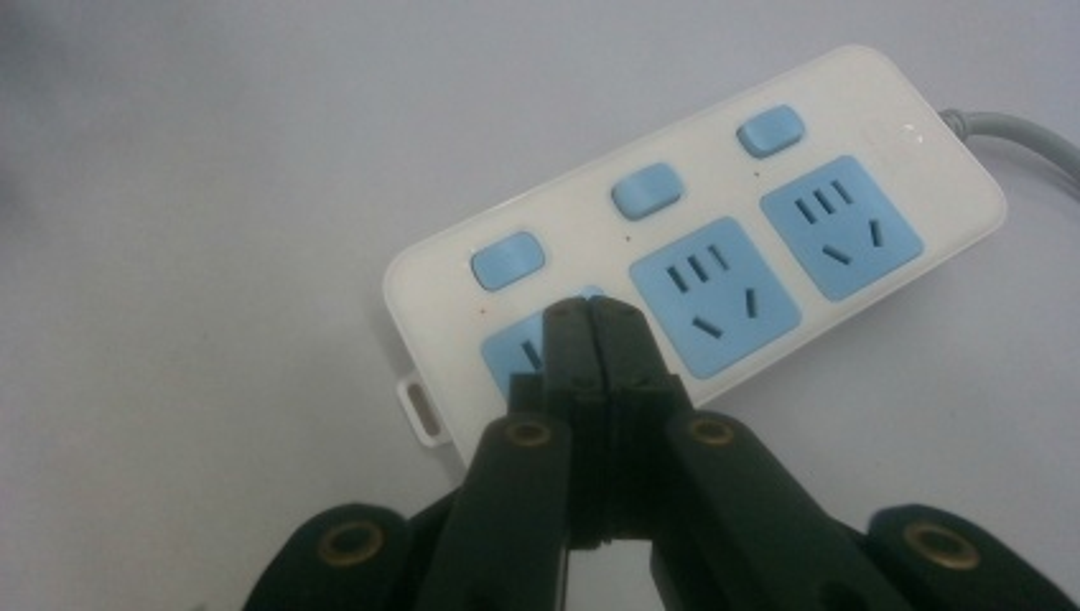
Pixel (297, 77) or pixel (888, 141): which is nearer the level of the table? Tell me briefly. It's pixel (297, 77).
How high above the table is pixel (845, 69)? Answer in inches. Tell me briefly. Its height is 1.1 inches.
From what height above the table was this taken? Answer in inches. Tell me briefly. The camera is at 6.4 inches.
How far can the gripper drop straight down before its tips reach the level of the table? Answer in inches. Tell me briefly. The drop is 2.1 inches.
